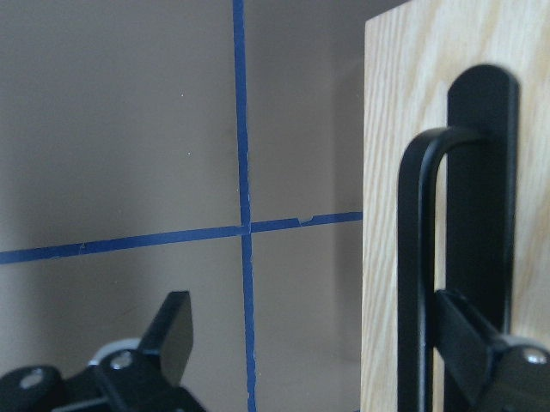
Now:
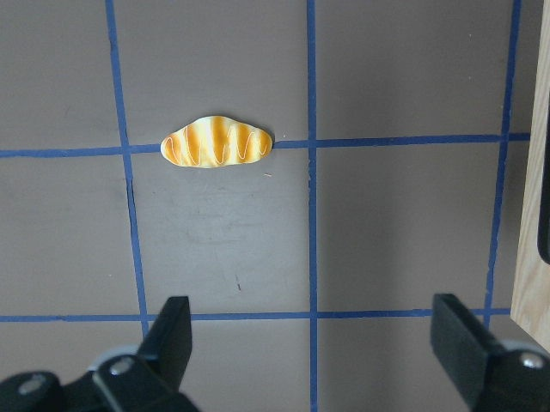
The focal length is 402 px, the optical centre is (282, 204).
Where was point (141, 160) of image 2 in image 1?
out of view
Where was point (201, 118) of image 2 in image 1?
out of view
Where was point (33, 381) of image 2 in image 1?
on the gripper
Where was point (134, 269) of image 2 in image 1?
out of view
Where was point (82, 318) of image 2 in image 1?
out of view
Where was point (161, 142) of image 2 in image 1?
out of view
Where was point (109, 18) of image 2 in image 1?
out of view
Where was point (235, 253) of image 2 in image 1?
out of view
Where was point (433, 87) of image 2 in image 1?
[138, 167]
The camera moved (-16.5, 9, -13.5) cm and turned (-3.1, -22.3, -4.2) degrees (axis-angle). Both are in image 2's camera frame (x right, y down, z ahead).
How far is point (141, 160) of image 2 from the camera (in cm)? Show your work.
In image 1: out of view, so can't triangulate
Depth by eye ≈ 51.9 cm
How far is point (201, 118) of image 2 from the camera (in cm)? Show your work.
In image 1: out of view, so can't triangulate
Depth by eye ≈ 48.6 cm
